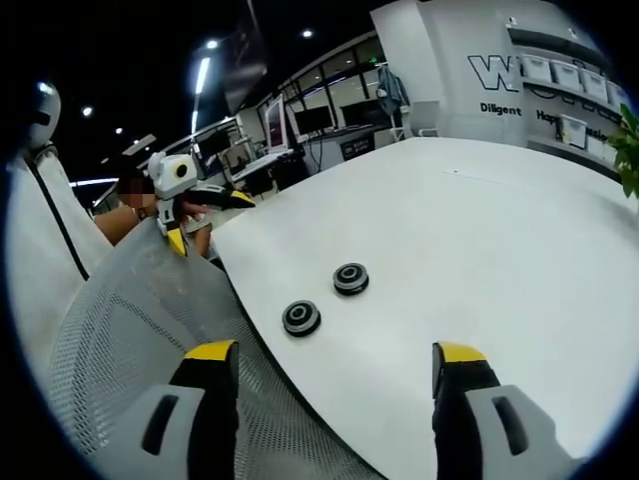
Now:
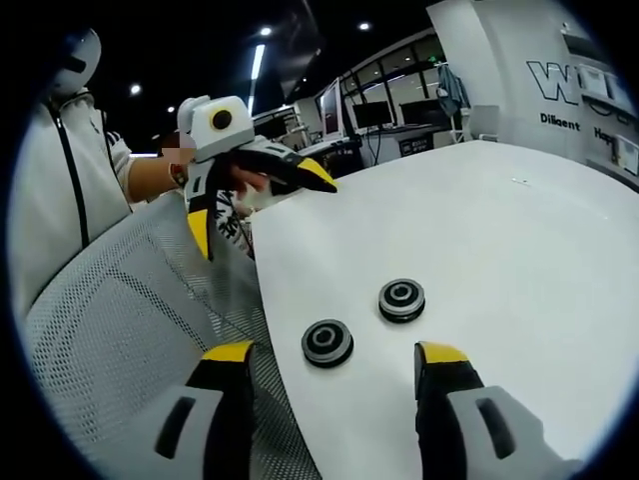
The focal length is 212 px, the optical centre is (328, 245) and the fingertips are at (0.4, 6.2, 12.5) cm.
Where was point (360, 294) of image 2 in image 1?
[318, 278]
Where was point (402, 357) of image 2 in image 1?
[358, 321]
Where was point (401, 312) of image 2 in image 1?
[351, 286]
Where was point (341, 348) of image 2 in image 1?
[312, 319]
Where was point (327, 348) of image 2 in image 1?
[302, 320]
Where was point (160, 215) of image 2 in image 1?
[143, 238]
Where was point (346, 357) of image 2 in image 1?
[316, 325]
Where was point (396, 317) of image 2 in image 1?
[348, 291]
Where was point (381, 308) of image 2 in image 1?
[336, 286]
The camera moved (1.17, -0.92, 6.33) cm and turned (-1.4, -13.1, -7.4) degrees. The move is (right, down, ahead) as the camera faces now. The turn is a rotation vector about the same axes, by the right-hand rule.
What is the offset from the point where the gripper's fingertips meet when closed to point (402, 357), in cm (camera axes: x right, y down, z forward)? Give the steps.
Match in image 1: (358, 321)
Lens distortion: too large to triangulate
Depth ≈ 14.5 cm
Right of the camera ≈ 5.9 cm
Down from the camera ≈ 8.9 cm
From the fingertips = (right, down, depth) - fingertips = (5.9, 8.9, 14.5) - (0.4, 6.2, 12.5) = (5.5, 2.7, 2.0) cm
Would the fingertips close on that exact spot? no
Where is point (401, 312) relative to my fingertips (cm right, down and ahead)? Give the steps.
Match in image 1: (351, 286)
Lens distortion: too large to triangulate
Depth ≈ 16.6 cm
Right of the camera ≈ 6.2 cm
Down from the camera ≈ 5.6 cm
From the fingertips = (right, down, depth) - fingertips = (6.2, 5.6, 16.6) - (0.4, 6.2, 12.5) = (5.8, -0.6, 4.1) cm
Would the fingertips close on that exact spot? no
